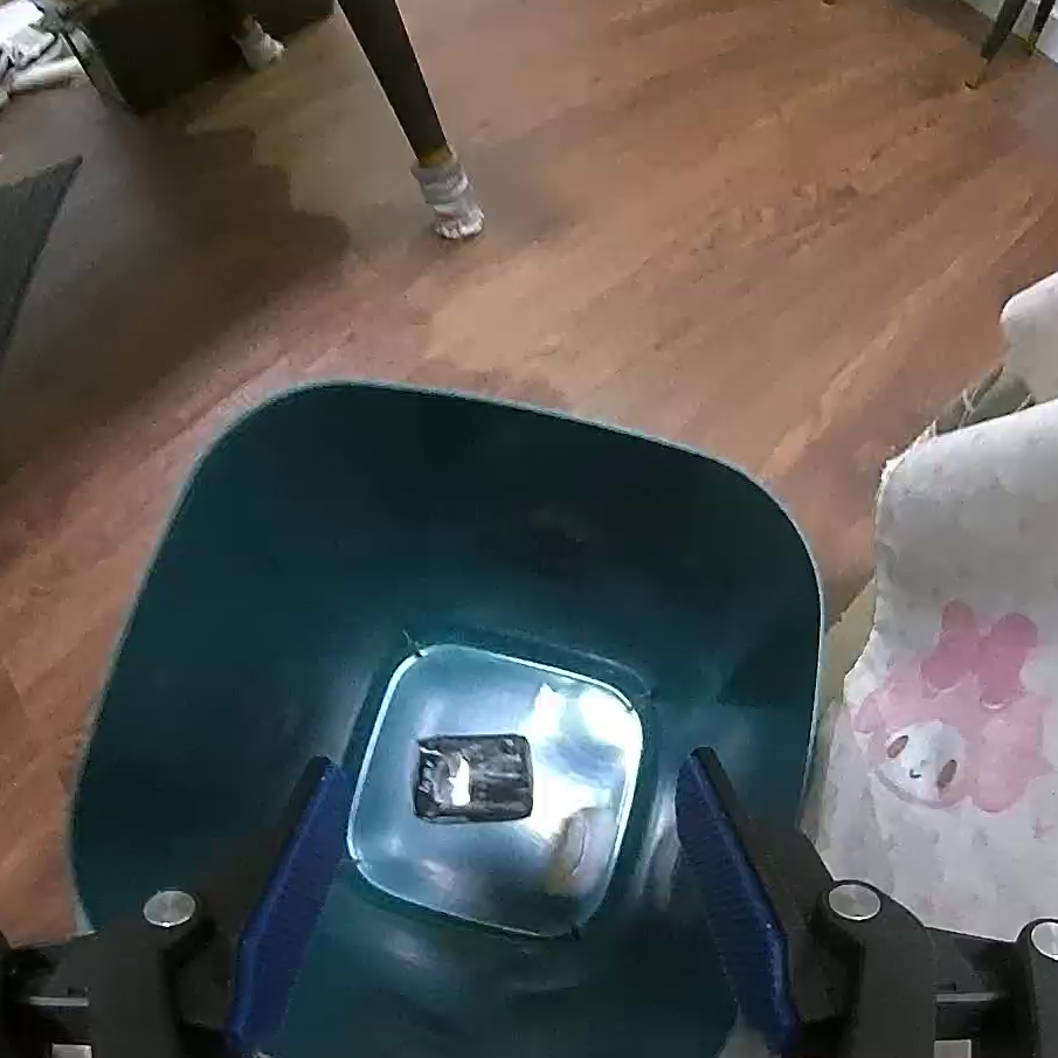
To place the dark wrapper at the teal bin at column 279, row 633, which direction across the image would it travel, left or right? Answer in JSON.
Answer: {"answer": "left"}
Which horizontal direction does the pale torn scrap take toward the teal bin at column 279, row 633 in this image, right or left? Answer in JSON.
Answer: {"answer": "left"}
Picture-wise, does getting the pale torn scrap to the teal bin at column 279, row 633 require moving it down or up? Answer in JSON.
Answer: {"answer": "up"}
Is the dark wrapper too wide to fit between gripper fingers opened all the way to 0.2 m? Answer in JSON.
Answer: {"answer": false}
